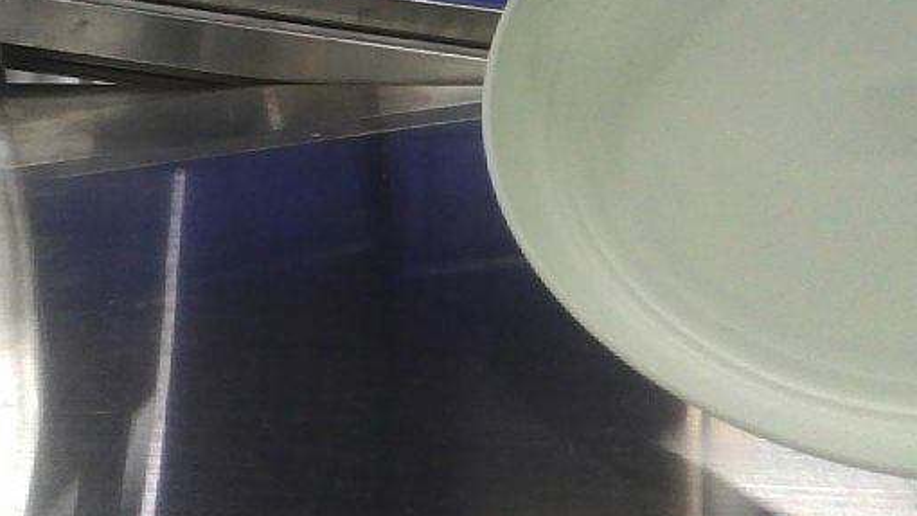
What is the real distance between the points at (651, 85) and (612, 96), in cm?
1.3
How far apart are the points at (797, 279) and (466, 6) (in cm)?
51.0
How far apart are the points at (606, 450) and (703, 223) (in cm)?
8.4
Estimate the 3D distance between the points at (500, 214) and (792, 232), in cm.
8.1
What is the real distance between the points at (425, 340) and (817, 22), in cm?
17.8
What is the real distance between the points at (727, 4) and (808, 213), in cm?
8.4
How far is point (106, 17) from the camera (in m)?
0.664
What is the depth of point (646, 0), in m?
0.308
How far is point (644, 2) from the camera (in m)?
0.308
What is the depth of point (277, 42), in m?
0.695
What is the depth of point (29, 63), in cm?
74.9
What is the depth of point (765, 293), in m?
0.244
